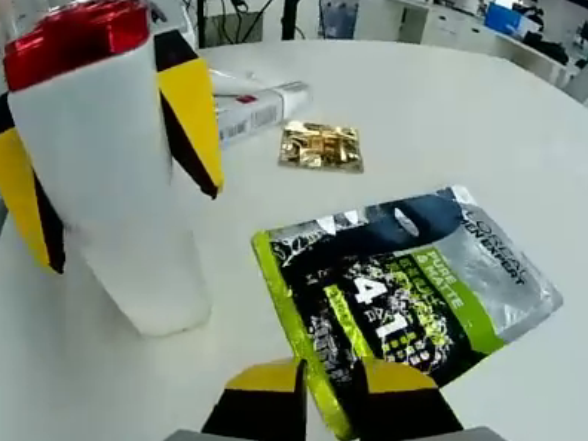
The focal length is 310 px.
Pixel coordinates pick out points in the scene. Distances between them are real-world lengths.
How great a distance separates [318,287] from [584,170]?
0.390 meters

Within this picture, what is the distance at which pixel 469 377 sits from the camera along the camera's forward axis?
0.371 feet

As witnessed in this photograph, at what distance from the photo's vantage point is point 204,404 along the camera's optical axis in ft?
0.360

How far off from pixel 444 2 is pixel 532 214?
15.853ft

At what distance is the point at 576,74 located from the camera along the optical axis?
3.929ft

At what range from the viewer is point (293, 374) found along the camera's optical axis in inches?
3.66

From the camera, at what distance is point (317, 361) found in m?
0.123

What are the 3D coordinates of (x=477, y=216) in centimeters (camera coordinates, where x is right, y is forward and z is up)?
(12.8, 19.4, 0.3)

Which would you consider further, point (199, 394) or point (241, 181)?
point (241, 181)

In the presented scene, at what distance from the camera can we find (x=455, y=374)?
115 mm

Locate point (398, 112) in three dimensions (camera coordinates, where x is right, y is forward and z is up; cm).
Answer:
(11.0, 31.1, 11.8)

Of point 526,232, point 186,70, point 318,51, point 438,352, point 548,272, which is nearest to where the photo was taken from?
point 186,70

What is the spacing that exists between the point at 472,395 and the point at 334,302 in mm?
80

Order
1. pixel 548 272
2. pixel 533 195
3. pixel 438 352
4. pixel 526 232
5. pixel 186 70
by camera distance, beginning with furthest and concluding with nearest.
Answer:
1. pixel 533 195
2. pixel 526 232
3. pixel 548 272
4. pixel 438 352
5. pixel 186 70

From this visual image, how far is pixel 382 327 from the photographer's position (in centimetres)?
13.4

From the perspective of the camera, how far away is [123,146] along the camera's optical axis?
68 mm

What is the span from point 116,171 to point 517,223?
9.60 inches

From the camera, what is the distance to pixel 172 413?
0.105 meters

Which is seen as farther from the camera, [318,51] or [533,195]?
[318,51]

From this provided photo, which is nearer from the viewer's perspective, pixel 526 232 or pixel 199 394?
pixel 199 394

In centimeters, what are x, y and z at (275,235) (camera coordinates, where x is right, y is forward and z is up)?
(-1.1, 17.7, -0.8)

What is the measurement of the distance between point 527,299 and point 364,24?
3.710 m

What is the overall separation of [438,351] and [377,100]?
28.9 cm
